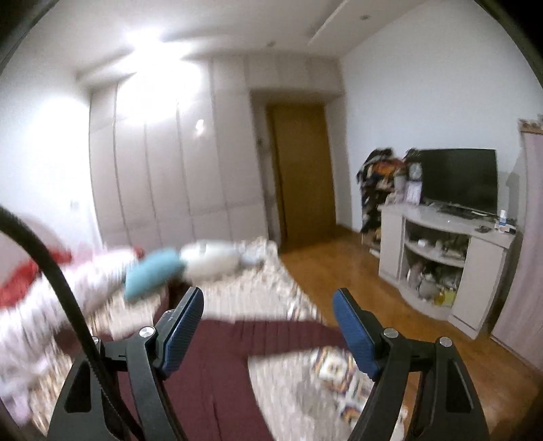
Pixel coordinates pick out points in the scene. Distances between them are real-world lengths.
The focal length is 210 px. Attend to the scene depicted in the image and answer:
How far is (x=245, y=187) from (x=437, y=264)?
2105 millimetres

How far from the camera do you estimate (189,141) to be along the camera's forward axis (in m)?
2.04

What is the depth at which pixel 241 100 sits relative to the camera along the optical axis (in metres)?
2.02

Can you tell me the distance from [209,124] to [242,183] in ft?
2.61

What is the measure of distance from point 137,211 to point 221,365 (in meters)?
2.19

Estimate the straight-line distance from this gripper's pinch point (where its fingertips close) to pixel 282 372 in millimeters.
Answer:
520

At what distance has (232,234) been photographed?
246.7 cm

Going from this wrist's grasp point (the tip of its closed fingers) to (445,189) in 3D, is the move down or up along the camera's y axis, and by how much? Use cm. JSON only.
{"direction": "up", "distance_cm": 39.3}

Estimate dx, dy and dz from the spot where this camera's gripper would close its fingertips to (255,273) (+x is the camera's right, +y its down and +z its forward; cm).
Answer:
(-7.9, 19.3, 104.1)

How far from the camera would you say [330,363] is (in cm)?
50.3

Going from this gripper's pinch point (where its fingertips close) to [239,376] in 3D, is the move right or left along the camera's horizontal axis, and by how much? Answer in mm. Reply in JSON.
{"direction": "left", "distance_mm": 82}

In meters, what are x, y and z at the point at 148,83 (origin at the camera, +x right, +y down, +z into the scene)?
(-1.400, -1.739, 1.643)

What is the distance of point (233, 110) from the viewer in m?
2.05

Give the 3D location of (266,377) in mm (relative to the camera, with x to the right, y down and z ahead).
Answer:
(-8, 408, 487)

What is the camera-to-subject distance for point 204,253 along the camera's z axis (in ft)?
3.85

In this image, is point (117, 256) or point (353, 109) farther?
point (353, 109)

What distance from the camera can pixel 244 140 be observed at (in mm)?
2205

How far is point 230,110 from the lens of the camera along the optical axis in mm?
2037

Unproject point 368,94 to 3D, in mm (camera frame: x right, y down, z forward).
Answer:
(1170, -1643, 1864)

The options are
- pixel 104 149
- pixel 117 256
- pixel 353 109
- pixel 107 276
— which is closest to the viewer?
pixel 107 276

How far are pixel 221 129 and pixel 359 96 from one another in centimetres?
175.1

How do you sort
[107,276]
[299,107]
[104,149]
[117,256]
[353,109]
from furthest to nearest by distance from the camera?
[299,107] > [353,109] > [104,149] > [117,256] > [107,276]

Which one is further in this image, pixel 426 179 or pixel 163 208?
pixel 163 208

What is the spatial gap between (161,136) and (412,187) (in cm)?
262.6

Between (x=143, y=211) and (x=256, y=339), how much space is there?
7.016 ft

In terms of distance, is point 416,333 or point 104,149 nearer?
point 416,333

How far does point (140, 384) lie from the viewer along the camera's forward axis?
46 mm
